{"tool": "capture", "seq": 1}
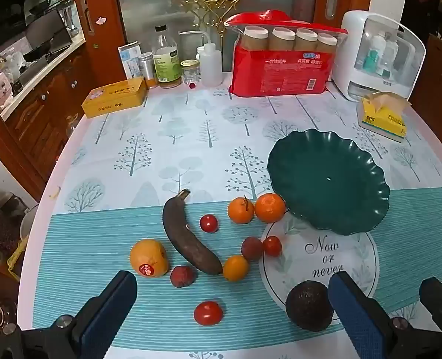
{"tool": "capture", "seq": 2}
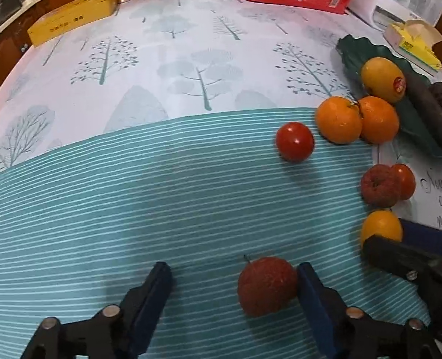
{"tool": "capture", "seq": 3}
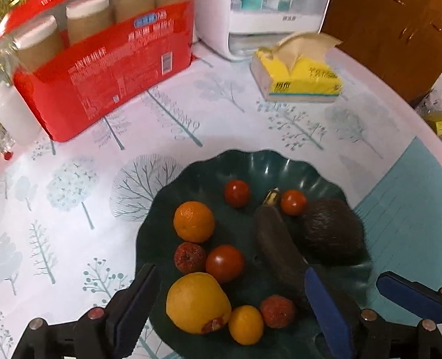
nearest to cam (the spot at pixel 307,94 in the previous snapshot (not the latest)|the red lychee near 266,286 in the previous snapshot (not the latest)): red lychee near 266,286 in the previous snapshot (not the latest)
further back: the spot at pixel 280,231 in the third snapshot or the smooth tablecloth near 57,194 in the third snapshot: smooth tablecloth near 57,194 in the third snapshot
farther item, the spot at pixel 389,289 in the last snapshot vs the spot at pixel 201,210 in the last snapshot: spot at pixel 201,210 in the last snapshot
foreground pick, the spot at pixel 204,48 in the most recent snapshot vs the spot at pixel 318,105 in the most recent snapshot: spot at pixel 318,105 in the most recent snapshot
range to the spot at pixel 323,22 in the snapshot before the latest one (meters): 0.335
